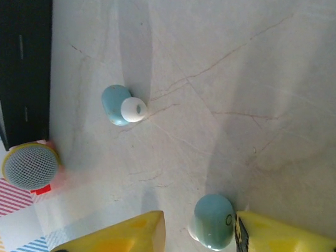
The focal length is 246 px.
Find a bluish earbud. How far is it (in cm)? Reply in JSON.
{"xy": [212, 220], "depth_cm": 9.5}
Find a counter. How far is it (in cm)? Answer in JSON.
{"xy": [280, 74], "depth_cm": 7.0}
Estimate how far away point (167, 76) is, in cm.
10.7
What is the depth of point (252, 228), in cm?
7.4
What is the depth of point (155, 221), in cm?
8.0
